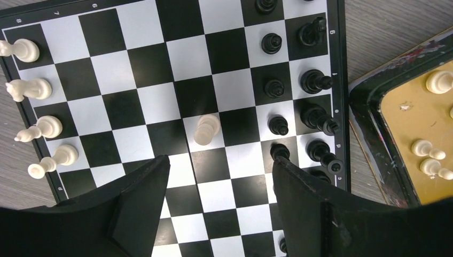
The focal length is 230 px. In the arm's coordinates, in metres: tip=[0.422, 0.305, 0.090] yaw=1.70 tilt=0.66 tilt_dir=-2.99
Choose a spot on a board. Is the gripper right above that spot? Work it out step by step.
Board: pixel (148, 63)
Going straight down, the gripper lands at: (221, 138)
Offset right in the picture ~ -0.058 m
Offset up in the picture ~ 0.063 m
Picture right, in the arm's axes = (cos(yaw), sin(yaw)) = (cos(1.70), sin(1.70)) = (-0.129, 0.992)
Picture up, in the arm's axes = (-sin(yaw), cos(yaw)) = (-0.992, -0.129)
Move = offset right * picture right + offset up * picture up = -0.058 * (-0.129, 0.992) + 0.063 * (-0.992, -0.129) = (-0.055, -0.066) m
Target = tip + move = (0.422, 0.305) + (-0.055, -0.066) = (0.367, 0.239) m
Distance to move = sqrt((-0.055)**2 + (-0.066)**2) = 0.086 m
Lined up (within 0.02 m)? 0.086 >= 0.02, so no
